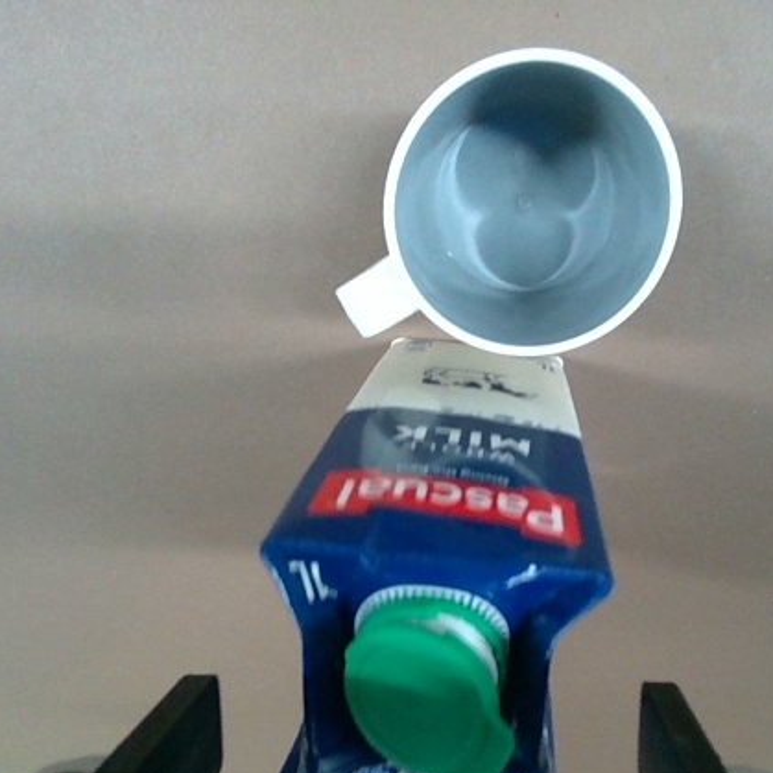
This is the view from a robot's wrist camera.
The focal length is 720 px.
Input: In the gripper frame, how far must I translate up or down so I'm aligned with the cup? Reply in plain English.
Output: Moving 15.0 centimetres up aligns it.
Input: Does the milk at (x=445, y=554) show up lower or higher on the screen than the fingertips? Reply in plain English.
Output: In the camera image, the milk at (x=445, y=554) appears higher than the fingertips.
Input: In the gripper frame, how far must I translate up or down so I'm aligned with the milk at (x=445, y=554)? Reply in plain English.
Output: Moving 4.4 centimetres up aligns it.
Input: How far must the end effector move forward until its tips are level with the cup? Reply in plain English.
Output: 13.2 centimetres in the pointing direction.
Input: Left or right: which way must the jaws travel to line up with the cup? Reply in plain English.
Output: Right, judging by the image.
